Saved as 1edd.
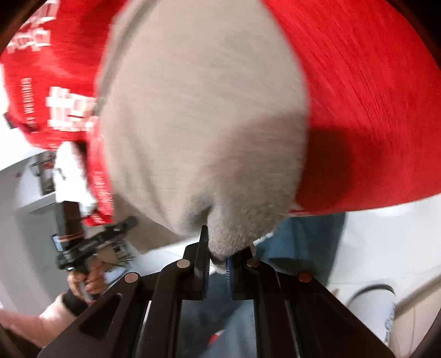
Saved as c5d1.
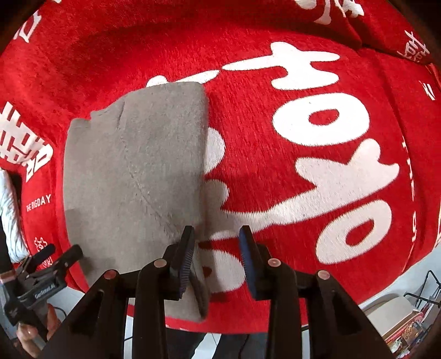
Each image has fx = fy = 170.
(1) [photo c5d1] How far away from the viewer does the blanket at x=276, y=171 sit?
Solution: approx. 14 cm
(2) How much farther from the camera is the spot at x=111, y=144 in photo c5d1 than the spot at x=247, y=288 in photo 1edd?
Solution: 11 cm
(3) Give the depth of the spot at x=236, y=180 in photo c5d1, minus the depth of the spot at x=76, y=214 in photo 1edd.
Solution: -4 cm
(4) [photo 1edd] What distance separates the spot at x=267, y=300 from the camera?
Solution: approx. 5 cm
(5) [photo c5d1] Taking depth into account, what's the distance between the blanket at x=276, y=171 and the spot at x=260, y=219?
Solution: approx. 4 cm
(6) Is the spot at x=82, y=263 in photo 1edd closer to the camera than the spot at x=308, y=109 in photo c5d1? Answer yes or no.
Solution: no
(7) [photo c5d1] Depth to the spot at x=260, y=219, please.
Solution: approx. 15 cm
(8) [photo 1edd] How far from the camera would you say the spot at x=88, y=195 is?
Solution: approx. 84 cm
